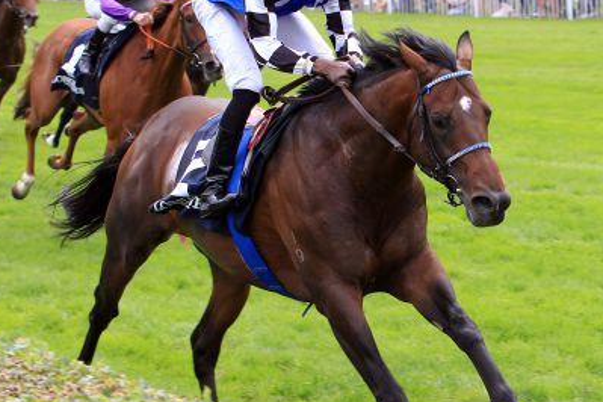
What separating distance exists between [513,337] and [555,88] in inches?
682

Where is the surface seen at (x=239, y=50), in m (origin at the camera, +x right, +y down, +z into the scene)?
(-0.27, -0.65, 12.81)

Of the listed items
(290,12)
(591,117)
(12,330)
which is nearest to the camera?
(290,12)

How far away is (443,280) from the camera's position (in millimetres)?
11055

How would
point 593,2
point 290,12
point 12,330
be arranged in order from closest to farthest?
point 290,12 < point 12,330 < point 593,2

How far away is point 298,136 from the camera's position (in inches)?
461

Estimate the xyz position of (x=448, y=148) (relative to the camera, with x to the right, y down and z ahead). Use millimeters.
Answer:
(521, -185, 10467)

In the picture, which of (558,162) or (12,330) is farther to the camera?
(558,162)

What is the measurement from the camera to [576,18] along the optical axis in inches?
1720

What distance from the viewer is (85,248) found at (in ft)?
66.8

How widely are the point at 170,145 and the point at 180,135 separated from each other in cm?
7

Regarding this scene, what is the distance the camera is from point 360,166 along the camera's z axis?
11.2 metres

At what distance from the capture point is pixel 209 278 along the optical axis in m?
18.4

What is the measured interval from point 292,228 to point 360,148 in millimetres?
494

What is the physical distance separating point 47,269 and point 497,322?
4193mm

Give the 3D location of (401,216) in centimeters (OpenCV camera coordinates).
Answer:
(38, 6, 1114)

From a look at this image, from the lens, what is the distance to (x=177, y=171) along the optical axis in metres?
13.2

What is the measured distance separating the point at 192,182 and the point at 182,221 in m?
0.65

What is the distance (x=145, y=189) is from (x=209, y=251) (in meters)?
0.89

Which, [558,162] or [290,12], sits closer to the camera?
[290,12]

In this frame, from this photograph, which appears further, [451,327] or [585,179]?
[585,179]

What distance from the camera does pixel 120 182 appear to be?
1409cm

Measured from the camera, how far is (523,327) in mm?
15771
